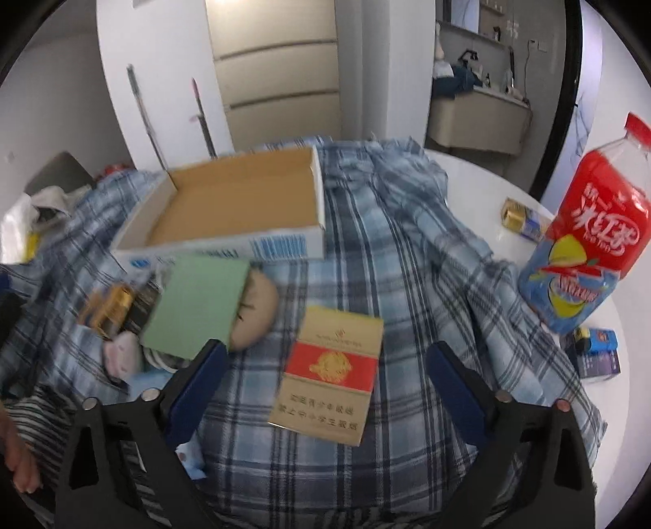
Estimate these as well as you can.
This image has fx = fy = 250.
* **front-most of the point at (x=322, y=446), the point at (x=131, y=216):** The point at (x=322, y=446).
* **measured depth of the point at (x=516, y=151):** 1.200m.
* **d(the point at (x=322, y=446), the point at (x=363, y=298)):** 0.122m.
* **lens-to-point at (x=492, y=144) distance:** 1.172m.
